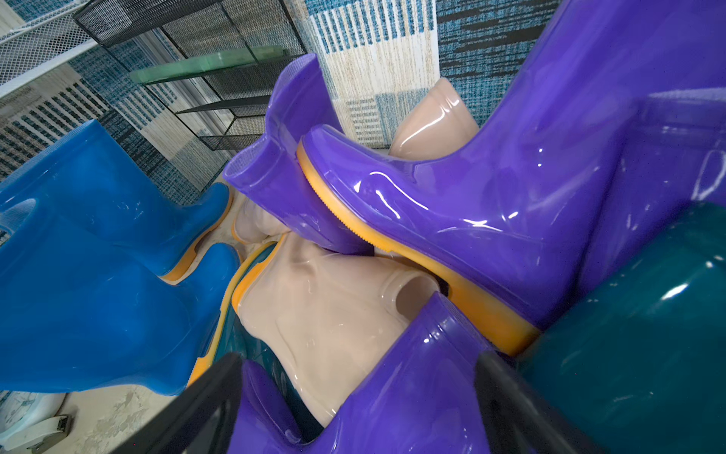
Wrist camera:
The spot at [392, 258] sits 23.8 centimeters from the camera.
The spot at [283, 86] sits 23.7 centimeters from the camera.
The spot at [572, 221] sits 15.8 centimeters from the camera.
